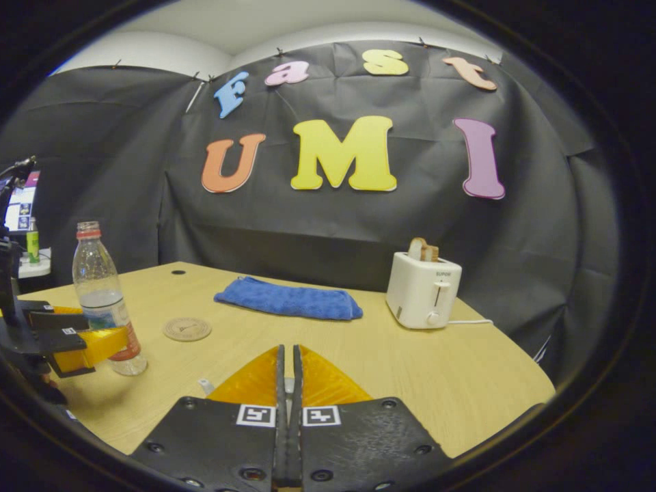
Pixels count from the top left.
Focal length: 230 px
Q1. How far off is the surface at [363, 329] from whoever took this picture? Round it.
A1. Somewhere near 44 cm.

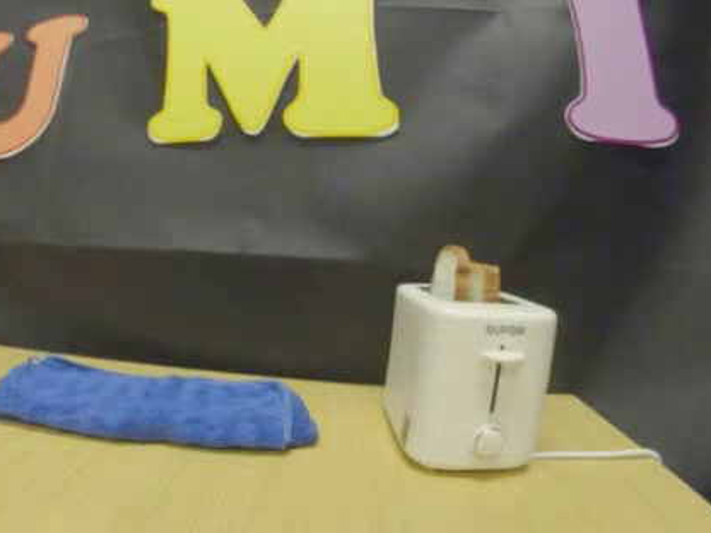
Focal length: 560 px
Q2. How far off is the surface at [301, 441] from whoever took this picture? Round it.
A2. Somewhere near 52 cm.

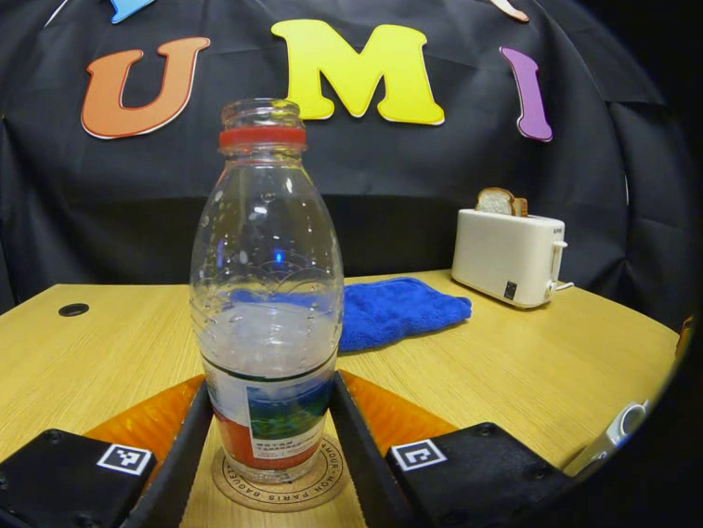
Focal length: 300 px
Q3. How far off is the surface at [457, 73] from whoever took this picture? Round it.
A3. Somewhere near 49 cm.

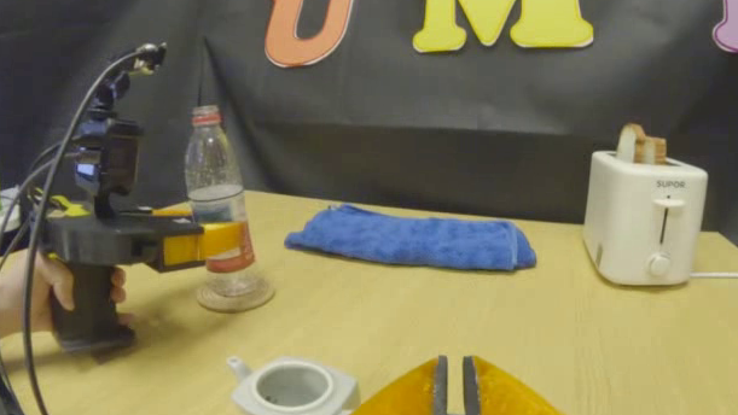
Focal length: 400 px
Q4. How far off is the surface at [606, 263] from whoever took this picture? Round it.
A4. Somewhere near 42 cm.

